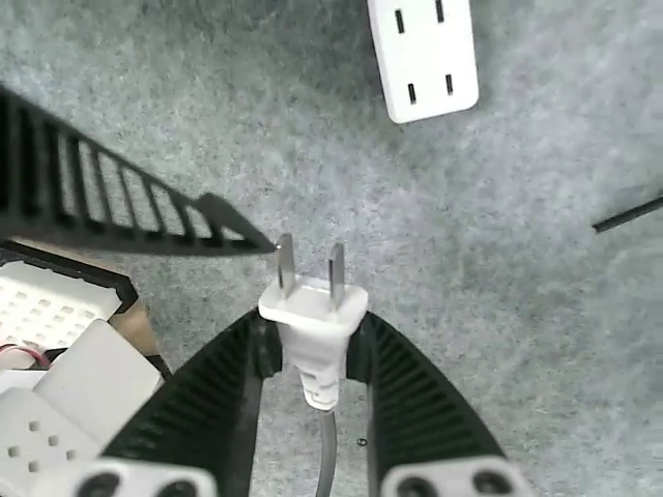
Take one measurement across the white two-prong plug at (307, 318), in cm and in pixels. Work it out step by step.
Real span ~ 2.3 cm
Edge pixels: (258, 303), (353, 333)
Span in the image = sqrt((353 - 258)**2 + (333 - 303)**2) = 100 px
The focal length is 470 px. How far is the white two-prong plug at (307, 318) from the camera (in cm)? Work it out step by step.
Distance = focal length * real span / span in the image = 470 * 2.3 / 100 = 10.8 cm
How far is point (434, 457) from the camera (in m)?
0.08
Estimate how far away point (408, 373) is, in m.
0.10
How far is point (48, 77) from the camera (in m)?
0.18
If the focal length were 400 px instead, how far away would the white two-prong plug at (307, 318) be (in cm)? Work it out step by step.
Distance = focal length * real span / span in the image = 400 * 2.3 / 100 = 9.2 cm
